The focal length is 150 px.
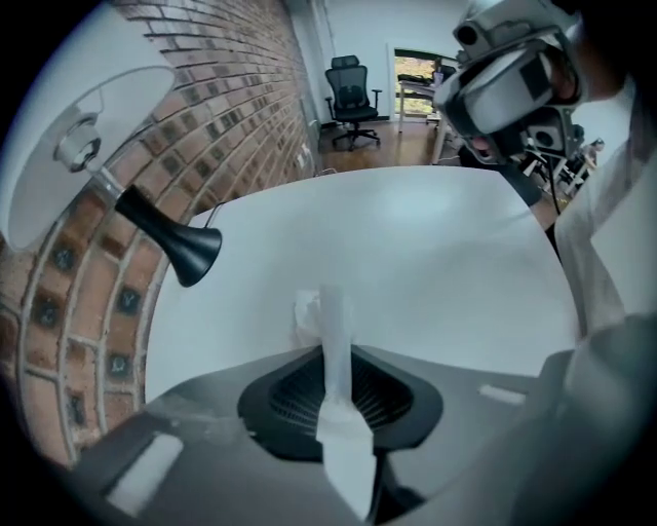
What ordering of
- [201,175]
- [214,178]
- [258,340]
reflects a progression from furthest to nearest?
1. [214,178]
2. [201,175]
3. [258,340]

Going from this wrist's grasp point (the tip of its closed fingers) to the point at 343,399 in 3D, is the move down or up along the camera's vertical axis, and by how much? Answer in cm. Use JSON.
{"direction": "down", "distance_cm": 4.7}

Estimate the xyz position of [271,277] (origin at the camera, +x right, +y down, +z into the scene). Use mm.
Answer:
(-63, 8, 150)

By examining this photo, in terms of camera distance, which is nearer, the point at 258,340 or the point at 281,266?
the point at 258,340

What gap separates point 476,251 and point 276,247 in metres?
0.213

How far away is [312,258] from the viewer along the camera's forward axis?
0.152 meters

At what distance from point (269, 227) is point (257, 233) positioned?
0.059 feet

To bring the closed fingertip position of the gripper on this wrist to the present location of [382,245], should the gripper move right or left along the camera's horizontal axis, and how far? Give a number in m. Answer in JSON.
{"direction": "right", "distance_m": 0.039}

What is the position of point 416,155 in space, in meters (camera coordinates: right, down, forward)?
(0.982, -1.361, 1.479)

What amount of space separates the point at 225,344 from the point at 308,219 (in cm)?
16.2

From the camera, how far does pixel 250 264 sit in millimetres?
163

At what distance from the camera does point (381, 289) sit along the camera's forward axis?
12.7cm

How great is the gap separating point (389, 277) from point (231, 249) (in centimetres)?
19.2

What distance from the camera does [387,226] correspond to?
0.154 m

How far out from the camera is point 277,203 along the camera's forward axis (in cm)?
20.3

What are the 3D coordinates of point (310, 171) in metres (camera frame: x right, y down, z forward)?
(-0.206, -0.876, 1.236)

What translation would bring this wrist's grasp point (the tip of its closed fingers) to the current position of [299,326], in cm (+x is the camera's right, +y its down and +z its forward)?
(-3.7, -0.6, 1.3)

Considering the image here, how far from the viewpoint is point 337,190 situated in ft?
0.633

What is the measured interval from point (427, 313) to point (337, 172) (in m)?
1.745

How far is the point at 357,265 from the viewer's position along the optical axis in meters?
0.140

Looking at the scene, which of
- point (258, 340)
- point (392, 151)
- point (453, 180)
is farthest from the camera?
point (392, 151)

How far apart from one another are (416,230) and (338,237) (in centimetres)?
8.1

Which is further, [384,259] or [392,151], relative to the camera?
[392,151]

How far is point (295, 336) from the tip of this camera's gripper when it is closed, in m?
0.041

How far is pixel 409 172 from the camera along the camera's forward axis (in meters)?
0.190

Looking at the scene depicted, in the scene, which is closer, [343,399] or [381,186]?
[343,399]

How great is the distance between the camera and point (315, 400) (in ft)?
0.279
